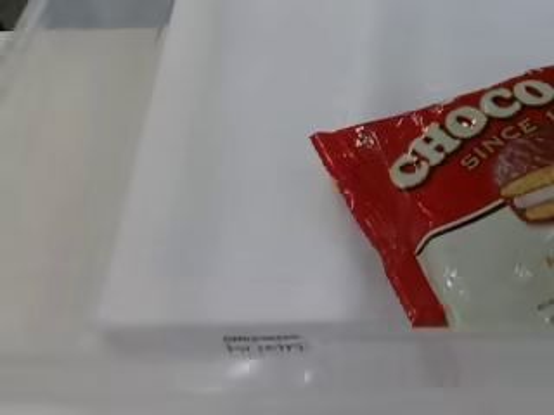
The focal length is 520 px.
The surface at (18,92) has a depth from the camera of 505 millimeters.
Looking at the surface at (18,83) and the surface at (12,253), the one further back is the surface at (18,83).
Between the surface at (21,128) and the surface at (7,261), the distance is 144 millimeters.
